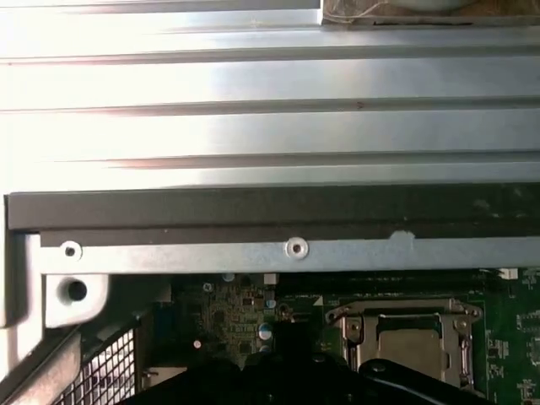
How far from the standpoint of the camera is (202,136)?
245 mm

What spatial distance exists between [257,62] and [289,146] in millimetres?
68

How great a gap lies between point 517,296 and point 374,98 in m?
0.167

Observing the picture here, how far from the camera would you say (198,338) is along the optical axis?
0.712ft

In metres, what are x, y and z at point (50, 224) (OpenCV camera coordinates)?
(-0.048, 0.004, 0.073)

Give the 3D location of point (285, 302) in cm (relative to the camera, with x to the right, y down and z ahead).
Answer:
(1.2, 6.3, 22.0)

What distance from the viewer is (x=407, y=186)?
0.072 meters

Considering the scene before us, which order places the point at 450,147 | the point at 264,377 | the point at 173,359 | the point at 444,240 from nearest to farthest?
the point at 444,240, the point at 264,377, the point at 173,359, the point at 450,147

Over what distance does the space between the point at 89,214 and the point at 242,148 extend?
0.178m

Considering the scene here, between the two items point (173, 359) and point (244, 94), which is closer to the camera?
point (173, 359)

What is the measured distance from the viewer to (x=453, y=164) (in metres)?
0.244

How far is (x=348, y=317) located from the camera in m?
0.214

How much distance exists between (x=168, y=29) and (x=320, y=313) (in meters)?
0.231

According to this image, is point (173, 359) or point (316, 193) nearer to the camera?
point (316, 193)

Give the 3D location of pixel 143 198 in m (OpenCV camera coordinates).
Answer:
(-0.027, -0.002, 0.073)

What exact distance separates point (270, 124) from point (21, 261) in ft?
0.642

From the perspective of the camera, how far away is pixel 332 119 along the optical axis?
0.815ft

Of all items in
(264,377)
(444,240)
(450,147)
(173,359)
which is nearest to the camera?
(444,240)

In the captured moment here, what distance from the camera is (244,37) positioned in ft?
0.819

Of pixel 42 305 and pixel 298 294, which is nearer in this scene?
pixel 42 305

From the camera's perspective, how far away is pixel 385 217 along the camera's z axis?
72 millimetres

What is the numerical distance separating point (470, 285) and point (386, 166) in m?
0.097

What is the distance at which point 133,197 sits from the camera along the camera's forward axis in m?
0.074
